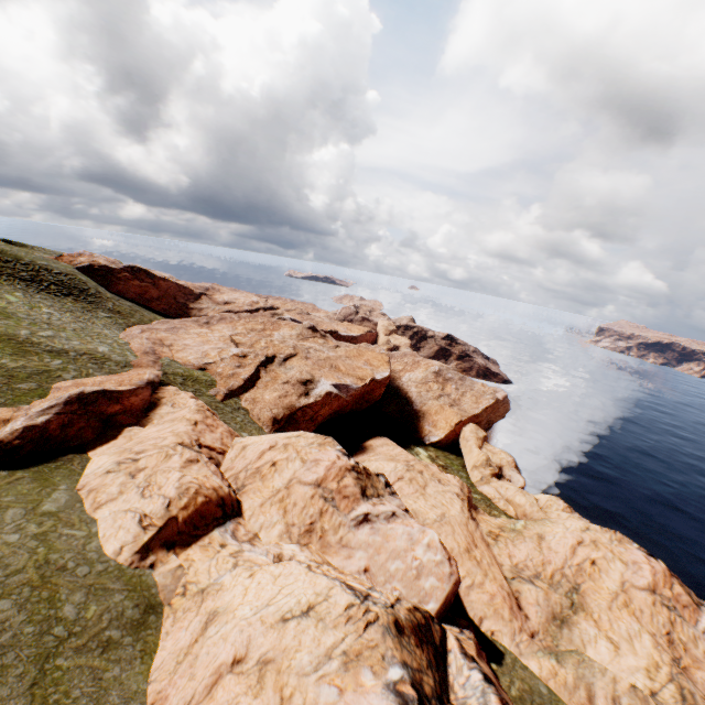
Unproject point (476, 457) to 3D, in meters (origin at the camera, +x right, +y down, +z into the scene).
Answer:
(17.24, 14.63, 49.03)

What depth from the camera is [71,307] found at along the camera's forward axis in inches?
1831

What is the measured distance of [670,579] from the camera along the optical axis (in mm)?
26094

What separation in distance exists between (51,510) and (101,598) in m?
6.54

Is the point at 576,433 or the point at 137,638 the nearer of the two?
the point at 137,638

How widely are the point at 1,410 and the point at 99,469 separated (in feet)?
26.5

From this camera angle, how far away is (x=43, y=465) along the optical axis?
69.7 feet

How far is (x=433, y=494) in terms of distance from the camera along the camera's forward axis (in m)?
33.0

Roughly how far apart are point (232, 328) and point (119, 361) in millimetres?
27110

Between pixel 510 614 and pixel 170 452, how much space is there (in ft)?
81.6

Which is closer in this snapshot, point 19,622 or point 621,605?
point 19,622

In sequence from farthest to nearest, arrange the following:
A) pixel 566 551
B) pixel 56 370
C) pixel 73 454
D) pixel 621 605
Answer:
pixel 56 370 > pixel 566 551 > pixel 621 605 > pixel 73 454

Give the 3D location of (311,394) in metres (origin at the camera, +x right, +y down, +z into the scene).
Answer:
(-4.90, 5.03, 41.78)

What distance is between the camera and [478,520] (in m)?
32.6

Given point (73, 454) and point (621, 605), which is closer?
point (73, 454)

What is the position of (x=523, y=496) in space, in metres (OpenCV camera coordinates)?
(20.74, 17.41, 42.69)

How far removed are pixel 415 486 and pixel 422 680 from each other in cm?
2247

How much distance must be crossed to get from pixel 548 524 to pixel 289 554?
24.3 meters

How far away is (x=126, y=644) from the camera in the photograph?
13.5 m

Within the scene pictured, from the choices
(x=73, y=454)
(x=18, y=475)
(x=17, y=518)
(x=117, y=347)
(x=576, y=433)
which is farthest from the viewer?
(x=576, y=433)

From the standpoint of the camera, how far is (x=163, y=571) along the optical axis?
54.9ft

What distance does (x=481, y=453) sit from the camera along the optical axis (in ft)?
161

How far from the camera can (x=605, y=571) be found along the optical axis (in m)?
26.7
